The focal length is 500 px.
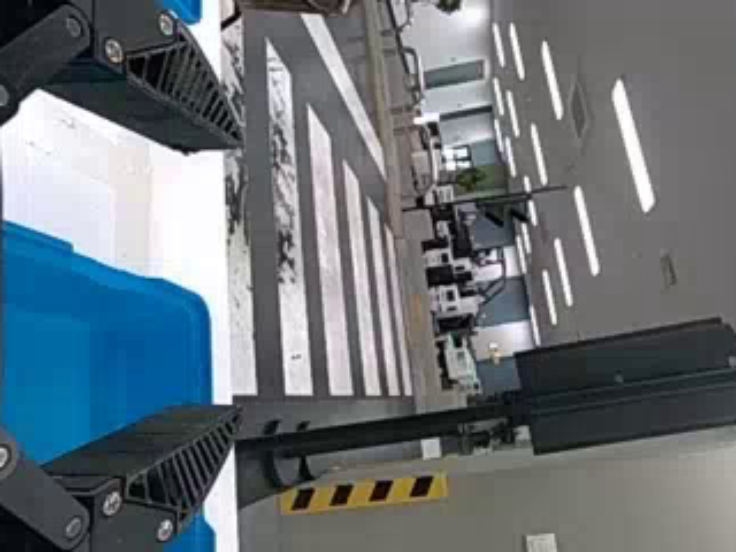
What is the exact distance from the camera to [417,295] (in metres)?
7.511

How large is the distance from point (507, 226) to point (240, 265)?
5.686 metres

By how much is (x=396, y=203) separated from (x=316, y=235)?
3677 millimetres

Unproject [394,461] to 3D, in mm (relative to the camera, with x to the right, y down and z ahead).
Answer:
(263, 1774, 4783)

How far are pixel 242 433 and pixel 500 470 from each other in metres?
1.137

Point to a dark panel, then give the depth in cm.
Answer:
(635, 385), 144.6 cm

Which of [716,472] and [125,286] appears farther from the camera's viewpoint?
[716,472]

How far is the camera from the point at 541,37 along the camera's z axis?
6.382 m

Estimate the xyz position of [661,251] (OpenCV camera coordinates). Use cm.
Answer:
(258.4, -21.4, 414.6)

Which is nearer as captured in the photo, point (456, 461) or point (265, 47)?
point (456, 461)

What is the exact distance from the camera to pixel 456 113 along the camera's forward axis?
744.4 cm

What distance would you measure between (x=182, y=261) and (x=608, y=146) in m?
5.514

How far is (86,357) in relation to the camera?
0.445m

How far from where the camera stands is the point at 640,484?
201.8cm

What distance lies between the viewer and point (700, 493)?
1.949m

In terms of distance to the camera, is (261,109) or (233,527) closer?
(233,527)

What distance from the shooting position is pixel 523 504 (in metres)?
2.118

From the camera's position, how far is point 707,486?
1949mm
